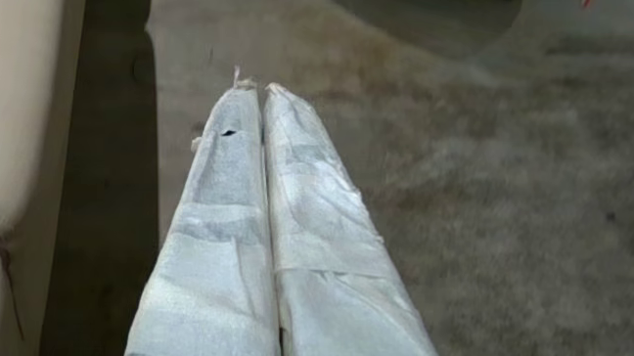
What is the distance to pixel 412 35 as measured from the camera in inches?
51.50

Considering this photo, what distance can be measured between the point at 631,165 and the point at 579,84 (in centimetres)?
20.3

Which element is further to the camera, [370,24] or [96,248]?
[370,24]

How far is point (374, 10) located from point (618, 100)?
19.32 inches

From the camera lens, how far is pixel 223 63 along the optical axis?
112.8cm

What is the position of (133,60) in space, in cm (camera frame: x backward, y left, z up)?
(-107.6, 32.4, 20.7)

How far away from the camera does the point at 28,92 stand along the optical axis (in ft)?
1.423

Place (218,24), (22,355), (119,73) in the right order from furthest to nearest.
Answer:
(218,24) > (119,73) > (22,355)

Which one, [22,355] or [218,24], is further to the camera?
[218,24]

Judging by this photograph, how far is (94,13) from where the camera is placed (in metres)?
1.129

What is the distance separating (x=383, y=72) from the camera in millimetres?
1214

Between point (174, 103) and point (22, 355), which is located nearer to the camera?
point (22, 355)

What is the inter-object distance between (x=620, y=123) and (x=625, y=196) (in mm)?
185

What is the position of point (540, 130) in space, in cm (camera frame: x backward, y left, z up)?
(-120.9, -38.4, 8.6)

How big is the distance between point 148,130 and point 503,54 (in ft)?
2.439

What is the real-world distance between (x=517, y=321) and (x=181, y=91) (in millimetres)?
611

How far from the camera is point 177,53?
111.4cm

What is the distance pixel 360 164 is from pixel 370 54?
0.290 metres

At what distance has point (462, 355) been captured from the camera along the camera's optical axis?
87.8 cm

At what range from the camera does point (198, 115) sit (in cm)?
102.6

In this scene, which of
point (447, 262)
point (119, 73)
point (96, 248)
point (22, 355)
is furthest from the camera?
point (119, 73)

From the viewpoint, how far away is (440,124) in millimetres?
1159

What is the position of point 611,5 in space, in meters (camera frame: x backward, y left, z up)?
(-1.558, -0.654, 0.395)
